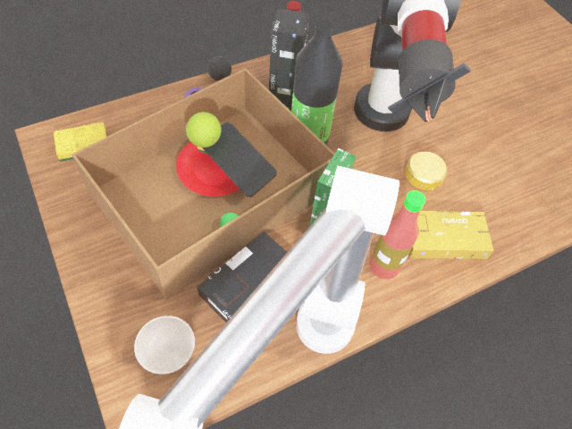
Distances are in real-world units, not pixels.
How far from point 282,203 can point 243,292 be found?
184 mm

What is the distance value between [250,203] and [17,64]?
1656 mm

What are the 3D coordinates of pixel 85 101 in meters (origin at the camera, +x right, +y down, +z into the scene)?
(-0.805, -0.454, 2.125)

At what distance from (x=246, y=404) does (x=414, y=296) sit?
0.367m

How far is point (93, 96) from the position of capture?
2143mm

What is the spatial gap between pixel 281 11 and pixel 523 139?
624 millimetres

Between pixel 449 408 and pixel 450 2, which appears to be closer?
pixel 450 2

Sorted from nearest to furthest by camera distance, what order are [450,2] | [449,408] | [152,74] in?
[450,2] < [449,408] < [152,74]

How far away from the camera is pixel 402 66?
76.5cm

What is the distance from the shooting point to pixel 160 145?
1121 millimetres

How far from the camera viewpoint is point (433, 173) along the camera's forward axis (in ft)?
3.650

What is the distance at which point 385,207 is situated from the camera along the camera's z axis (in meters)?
0.686

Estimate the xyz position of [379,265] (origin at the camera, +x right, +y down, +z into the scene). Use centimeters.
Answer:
(17.4, 9.6, 98.4)

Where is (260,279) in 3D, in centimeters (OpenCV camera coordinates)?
(-4.6, 11.7, 95.6)

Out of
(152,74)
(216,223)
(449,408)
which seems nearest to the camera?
(216,223)

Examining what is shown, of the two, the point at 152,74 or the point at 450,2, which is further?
the point at 152,74

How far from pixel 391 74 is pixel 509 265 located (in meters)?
0.456

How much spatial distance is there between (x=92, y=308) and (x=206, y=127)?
0.392 meters

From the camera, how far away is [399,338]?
65.46 inches

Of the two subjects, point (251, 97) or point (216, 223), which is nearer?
point (216, 223)

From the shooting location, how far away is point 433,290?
1005mm

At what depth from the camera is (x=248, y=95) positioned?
3.864 feet

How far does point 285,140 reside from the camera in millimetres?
1146
